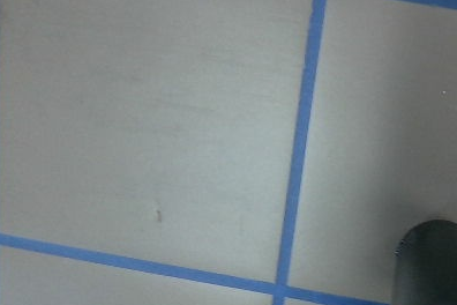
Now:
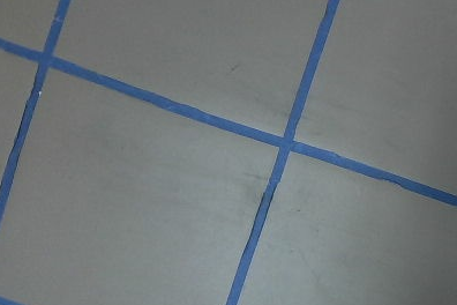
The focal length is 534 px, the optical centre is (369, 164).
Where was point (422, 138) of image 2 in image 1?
out of view
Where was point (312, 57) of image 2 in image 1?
out of view
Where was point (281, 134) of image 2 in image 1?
out of view
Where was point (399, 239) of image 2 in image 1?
[166, 31]
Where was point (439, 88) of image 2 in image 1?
out of view
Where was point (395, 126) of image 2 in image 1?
out of view
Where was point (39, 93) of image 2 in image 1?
out of view
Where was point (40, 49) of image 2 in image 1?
out of view
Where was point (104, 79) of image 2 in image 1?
out of view
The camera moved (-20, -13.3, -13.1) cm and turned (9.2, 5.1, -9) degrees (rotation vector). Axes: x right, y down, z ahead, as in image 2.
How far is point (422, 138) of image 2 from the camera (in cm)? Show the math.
Match in image 1: out of view, so can't triangulate
Estimated depth ≈ 51.4 cm
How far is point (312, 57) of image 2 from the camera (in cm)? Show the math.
Match in image 1: out of view, so can't triangulate
Estimated depth ≈ 50.9 cm
